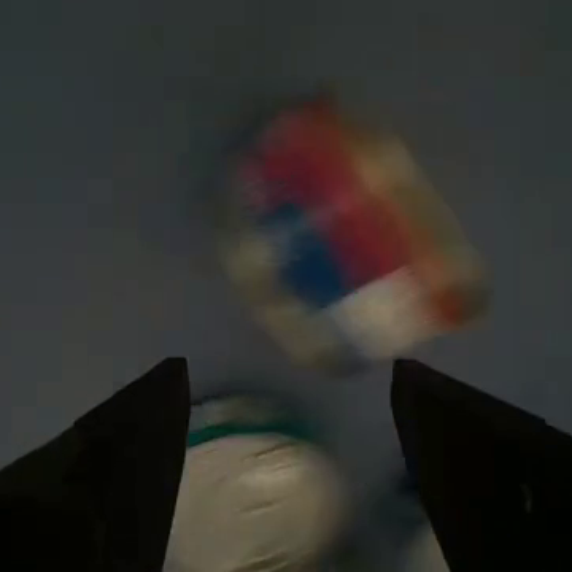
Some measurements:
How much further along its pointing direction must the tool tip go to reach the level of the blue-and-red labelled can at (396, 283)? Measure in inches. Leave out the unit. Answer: 1.4
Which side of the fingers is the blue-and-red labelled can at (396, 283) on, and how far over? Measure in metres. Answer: right by 0.031
